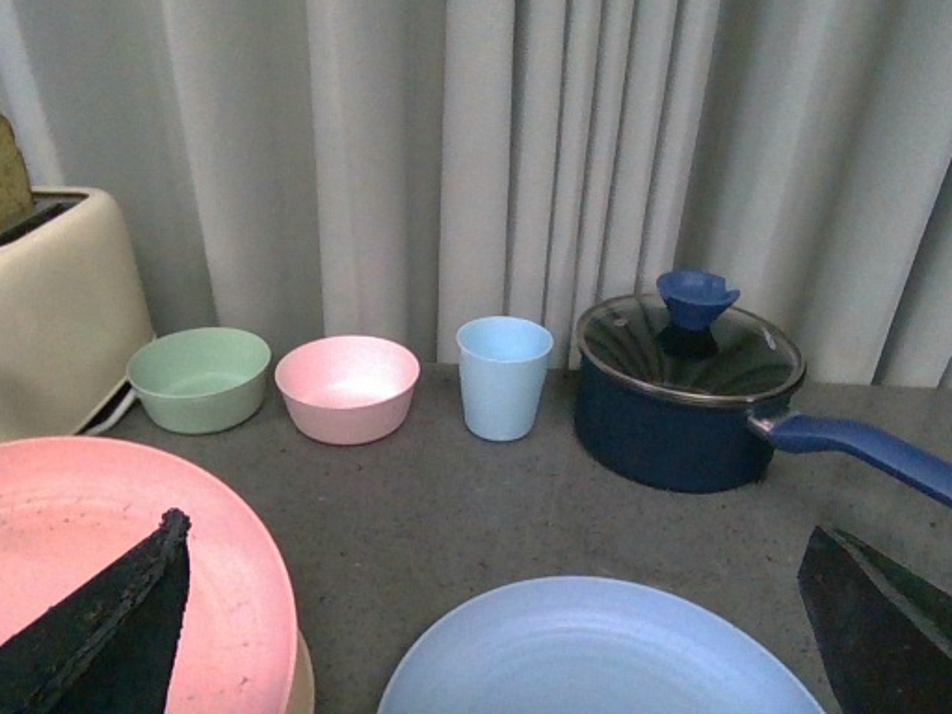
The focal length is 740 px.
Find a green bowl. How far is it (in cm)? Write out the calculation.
Position in the image: (198, 380)
Endpoints: (129, 380), (266, 380)
Size in pixels = 266 − 129 = 137 px
True size ≈ 11.0 cm
Distance = focal length × true size / size in pixels = 740 × 11.0 / 137 = 59.4 cm
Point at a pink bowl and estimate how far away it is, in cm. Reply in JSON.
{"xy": [346, 385], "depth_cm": 64.6}
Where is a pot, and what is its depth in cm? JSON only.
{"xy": [690, 380], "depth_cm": 52.0}
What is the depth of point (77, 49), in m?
0.599
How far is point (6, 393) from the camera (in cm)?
50.8
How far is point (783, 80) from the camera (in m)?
0.566
